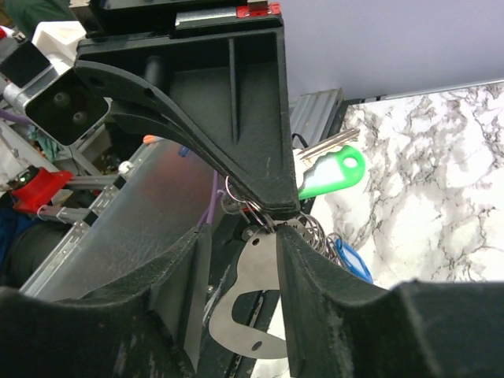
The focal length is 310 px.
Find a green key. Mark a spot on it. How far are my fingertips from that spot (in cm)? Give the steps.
Where the fingertips would meet: at (242, 231), depth ≈ 14.9 cm
Green key: at (335, 173), depth ≈ 13.1 cm
Forward = object depth - fingertip depth = 13.1 - 14.9 = -1.8 cm
Right of the fingertips ≈ 4.0 cm
Down from the fingertips ≈ -2.7 cm
Total distance = sqrt(forward^2 + right^2 + down^2) = sqrt((-1.8)^2 + 4.0^2 + (-2.7)^2) = 5.2 cm
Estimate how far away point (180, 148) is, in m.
0.765
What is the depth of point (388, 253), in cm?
36.3
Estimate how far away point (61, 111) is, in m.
0.182
